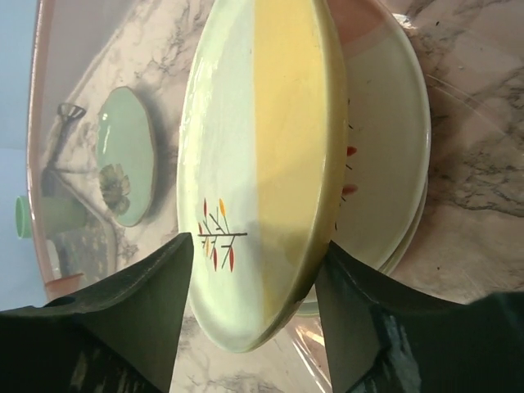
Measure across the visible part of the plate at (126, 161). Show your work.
True size ≈ 19.6 cm
Opposite edges: (120, 87), (131, 225)
Apparent size = sqrt((131 - 120)^2 + (225 - 87)^2) = 138 px
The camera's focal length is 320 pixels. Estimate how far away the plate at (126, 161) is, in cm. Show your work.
Depth = focal length * true size / apparent size = 320 * 19.6 / 138 = 45.4 cm
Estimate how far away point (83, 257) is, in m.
0.677
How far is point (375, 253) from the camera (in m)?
0.175
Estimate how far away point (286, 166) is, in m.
0.140
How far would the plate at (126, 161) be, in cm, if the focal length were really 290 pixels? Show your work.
Depth = focal length * true size / apparent size = 290 * 19.6 / 138 = 41.2 cm
